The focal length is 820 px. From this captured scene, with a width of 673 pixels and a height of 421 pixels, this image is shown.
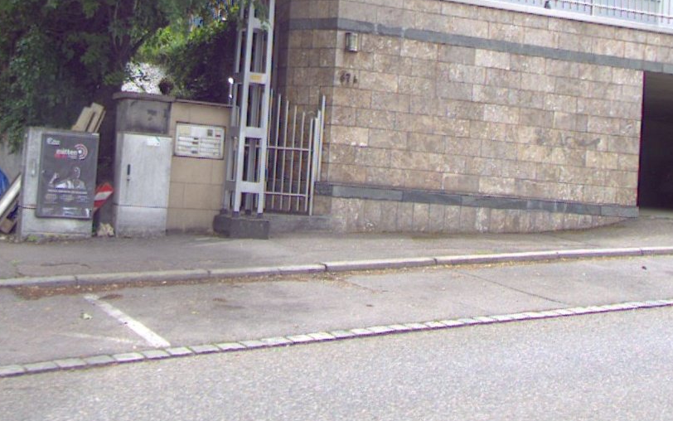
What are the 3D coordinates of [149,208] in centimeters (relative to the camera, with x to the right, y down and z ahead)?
(-218, -2, 935)

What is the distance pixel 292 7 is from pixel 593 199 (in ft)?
17.9

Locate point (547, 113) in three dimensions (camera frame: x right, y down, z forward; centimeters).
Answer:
(314, -142, 1283)

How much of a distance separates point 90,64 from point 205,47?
441 centimetres

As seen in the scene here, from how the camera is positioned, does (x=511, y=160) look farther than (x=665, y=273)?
Yes

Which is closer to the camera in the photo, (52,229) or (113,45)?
(52,229)

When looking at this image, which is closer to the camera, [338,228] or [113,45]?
[113,45]

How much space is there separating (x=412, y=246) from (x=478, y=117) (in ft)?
10.8

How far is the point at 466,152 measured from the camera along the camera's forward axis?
40.1 feet

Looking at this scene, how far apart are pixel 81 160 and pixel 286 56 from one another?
3689mm

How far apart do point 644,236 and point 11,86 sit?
8.97 m

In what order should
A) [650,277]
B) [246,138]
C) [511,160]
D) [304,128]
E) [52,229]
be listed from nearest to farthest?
1. [52,229]
2. [650,277]
3. [246,138]
4. [304,128]
5. [511,160]

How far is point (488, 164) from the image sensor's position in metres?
12.4

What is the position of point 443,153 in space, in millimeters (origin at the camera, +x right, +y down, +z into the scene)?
(1499, -798, 12104)

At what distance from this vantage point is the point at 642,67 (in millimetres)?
14007

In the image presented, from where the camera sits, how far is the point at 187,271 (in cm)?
768

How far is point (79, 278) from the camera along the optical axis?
701 cm

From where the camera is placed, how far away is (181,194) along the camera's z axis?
9.90 metres

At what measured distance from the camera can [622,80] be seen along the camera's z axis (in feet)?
43.8

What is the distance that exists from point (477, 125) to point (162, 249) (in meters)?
5.77

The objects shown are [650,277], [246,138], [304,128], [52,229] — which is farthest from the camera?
[304,128]

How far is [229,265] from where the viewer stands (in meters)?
7.96

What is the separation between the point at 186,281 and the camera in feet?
24.2
